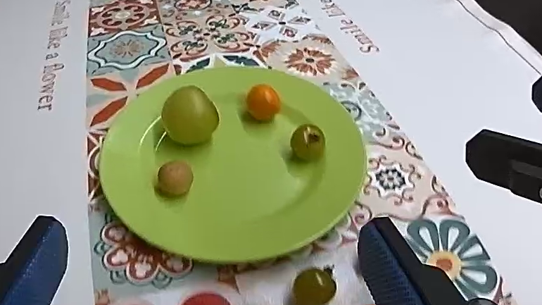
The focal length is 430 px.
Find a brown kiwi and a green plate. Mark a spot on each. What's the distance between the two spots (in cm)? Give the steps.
Brown kiwi: at (174, 177), depth ~ 32.2 cm
Green plate: at (260, 219), depth ~ 31.0 cm
Difference in the image plane ~ 7.0 cm
Depth difference = 32.2 - 31.0 = 1.2 cm
Straight-line distance = sqrt(difference in the image plane**2 + depth difference**2) = sqrt(7.0**2 + 1.2**2) = 7.1 cm
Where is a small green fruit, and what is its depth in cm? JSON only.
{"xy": [314, 289], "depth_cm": 24.9}
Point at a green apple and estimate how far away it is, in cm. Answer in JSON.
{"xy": [190, 115], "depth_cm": 35.3}
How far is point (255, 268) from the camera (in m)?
0.288
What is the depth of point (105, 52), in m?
0.514
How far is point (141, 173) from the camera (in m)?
0.344
